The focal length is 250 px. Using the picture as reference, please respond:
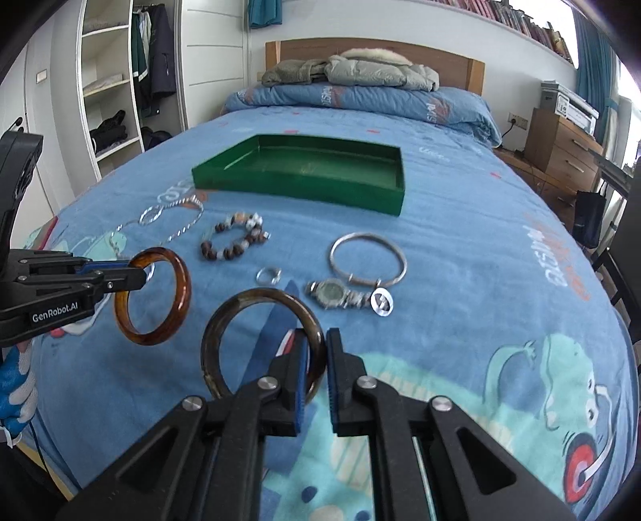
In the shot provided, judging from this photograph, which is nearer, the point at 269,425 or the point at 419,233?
the point at 269,425

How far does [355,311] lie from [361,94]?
4.071ft

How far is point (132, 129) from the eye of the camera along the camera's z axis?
93.1cm

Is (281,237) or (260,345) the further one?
(281,237)

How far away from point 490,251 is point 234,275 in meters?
0.278

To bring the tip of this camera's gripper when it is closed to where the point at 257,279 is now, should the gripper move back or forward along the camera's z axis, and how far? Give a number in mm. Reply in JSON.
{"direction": "forward", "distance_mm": 70}

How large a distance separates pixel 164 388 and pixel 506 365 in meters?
0.251

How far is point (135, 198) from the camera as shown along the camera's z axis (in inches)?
13.36

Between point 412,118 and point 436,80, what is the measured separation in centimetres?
32.6

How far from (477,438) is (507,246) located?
0.975ft

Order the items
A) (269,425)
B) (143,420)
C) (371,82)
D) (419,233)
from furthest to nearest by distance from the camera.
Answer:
(371,82) > (419,233) > (143,420) > (269,425)

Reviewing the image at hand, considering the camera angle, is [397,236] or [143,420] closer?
[143,420]

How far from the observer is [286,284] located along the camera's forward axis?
197mm

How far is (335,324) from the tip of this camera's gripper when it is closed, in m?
0.044

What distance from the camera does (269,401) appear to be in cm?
6.8

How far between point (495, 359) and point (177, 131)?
184.3 cm

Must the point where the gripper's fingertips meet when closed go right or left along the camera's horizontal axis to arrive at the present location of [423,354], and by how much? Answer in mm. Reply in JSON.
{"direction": "right", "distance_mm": 73}

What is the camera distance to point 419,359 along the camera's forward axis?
150 mm

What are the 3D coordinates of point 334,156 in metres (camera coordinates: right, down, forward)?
(0.033, -0.216, 0.433)

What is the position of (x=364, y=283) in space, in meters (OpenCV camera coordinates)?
(0.039, 0.011, 0.199)

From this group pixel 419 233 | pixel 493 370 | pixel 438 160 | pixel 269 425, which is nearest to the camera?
pixel 269 425

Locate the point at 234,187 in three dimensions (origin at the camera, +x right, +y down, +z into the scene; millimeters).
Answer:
(-113, -113, 312)

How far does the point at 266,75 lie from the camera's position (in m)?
1.043

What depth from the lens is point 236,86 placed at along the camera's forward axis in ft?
4.789

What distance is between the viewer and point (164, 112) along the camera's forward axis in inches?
45.48

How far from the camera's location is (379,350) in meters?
0.157

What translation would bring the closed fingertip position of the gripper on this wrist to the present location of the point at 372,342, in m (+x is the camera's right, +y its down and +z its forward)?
(0.037, 0.014, 0.033)
